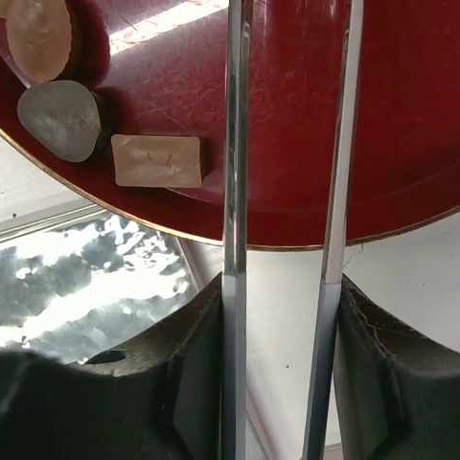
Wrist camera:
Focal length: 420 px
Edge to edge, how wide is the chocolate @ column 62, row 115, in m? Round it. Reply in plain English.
To fit around the chocolate @ column 62, row 115, the fingers should spread 0.03 m.

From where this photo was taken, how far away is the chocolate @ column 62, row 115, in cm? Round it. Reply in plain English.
The z-distance from the camera to the chocolate @ column 62, row 115 is 16 cm.

